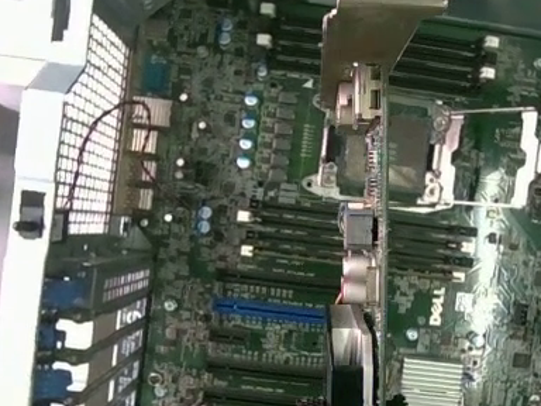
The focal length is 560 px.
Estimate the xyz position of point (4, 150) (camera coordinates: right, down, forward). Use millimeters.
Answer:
(-170, -33, 379)

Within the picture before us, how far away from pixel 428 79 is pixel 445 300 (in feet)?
0.493

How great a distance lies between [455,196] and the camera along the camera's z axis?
1.195 feet

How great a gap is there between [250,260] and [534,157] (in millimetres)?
190

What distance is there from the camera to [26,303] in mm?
230

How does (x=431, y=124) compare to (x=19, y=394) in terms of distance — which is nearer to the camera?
(x=19, y=394)

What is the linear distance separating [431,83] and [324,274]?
14.7 centimetres

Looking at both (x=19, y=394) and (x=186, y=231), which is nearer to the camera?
(x=19, y=394)

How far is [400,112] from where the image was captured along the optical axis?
37.3 cm

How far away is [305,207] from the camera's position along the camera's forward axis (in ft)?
1.224

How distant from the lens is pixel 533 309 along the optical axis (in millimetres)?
361

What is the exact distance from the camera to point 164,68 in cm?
38.1

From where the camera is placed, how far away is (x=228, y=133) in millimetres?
380

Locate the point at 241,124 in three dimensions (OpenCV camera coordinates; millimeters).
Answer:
(-18, -51, 379)

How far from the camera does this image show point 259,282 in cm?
36.5

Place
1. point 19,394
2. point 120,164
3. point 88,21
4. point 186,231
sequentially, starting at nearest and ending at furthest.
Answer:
1. point 19,394
2. point 88,21
3. point 120,164
4. point 186,231

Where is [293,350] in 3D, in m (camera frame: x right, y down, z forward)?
(0.016, 0.100, 0.370)

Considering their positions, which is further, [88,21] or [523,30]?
[523,30]

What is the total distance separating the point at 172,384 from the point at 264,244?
0.373 ft

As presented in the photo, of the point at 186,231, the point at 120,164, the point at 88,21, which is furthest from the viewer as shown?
the point at 186,231

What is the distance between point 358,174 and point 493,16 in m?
0.134

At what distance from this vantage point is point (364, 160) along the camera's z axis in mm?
371

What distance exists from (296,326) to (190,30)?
8.27 inches
